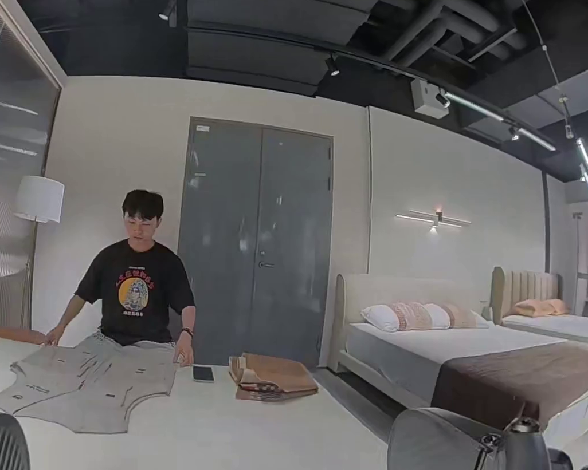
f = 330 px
> Quick sanity check: the spot at column 436, row 16 more than 5 m out from the camera? (yes/no)
no
> Quick sanity check: the spot at column 377, row 383 more than 1.2 m out from the camera? (yes/no)
yes
> Quick sanity check: the spot at column 310, row 6 more than 3 m out from the camera? (yes/no)
no
> Quick sanity check: the spot at column 199, row 294 more than 6 m out from the camera? (yes/no)
no
> Quick sanity check: the spot at column 141, row 268 more than 0.96 m out from the camera? (yes/no)
yes
> Quick sanity check: the spot at column 86, row 380 more than 1.7 m out from the camera? (yes/no)
no
> Give me the direct distance from the spot at column 341, row 72 to the spot at column 377, row 383. I need it in metres.
3.20
